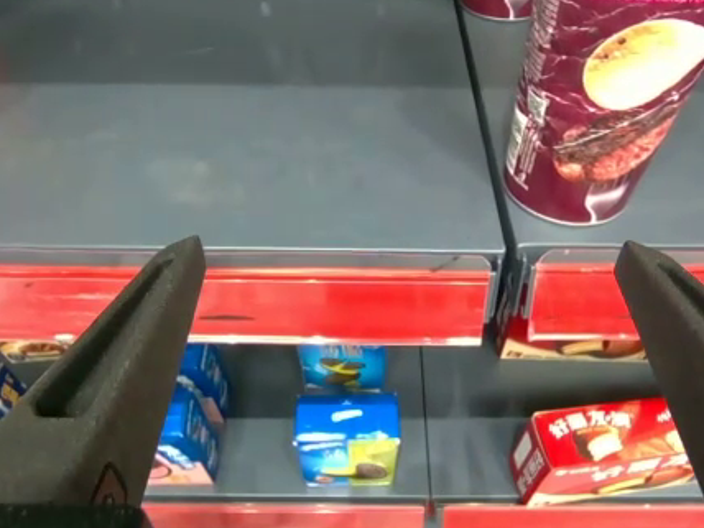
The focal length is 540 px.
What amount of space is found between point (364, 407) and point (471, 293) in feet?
0.911

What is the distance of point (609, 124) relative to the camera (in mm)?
216

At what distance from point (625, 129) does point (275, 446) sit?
0.498 m

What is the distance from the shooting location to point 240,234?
0.255 metres

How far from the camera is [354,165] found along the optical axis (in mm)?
285

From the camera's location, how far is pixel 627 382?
2.086 feet

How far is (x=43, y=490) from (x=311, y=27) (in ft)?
1.202

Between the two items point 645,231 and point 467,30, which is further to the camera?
point 467,30

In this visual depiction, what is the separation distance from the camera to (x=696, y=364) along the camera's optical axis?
9.2cm

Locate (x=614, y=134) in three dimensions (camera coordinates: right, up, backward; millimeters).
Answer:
(109, 54, -218)

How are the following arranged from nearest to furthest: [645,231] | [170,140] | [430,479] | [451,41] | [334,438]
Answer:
1. [645,231]
2. [170,140]
3. [451,41]
4. [334,438]
5. [430,479]

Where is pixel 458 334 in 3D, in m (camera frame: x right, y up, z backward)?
(0.051, -0.034, -0.257)

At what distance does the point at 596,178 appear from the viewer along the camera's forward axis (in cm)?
23.6

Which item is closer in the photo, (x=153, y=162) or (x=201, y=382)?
(x=153, y=162)

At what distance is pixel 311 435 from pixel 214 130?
295 mm

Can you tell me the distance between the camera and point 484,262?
24.8 centimetres

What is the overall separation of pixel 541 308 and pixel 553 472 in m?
0.305

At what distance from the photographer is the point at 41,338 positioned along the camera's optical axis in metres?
0.266

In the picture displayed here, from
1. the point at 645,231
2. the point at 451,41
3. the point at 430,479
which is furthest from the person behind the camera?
the point at 430,479

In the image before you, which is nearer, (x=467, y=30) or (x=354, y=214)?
(x=354, y=214)

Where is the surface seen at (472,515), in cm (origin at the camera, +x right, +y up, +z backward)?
(12.9, -27.1, -56.5)

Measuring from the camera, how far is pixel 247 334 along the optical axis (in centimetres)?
25.5

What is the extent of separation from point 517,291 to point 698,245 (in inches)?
3.45
